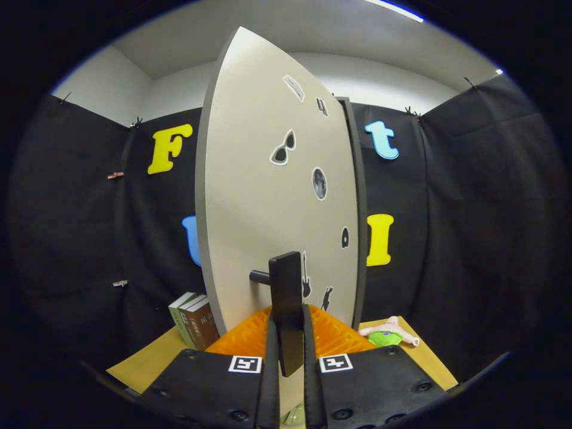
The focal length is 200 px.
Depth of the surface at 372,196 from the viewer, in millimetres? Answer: 980 mm
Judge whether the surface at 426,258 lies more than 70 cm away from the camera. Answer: yes
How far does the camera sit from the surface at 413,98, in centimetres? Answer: 98.1 cm
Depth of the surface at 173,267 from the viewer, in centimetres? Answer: 86.6 cm
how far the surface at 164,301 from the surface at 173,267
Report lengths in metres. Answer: 0.262 m
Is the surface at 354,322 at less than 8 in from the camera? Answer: no
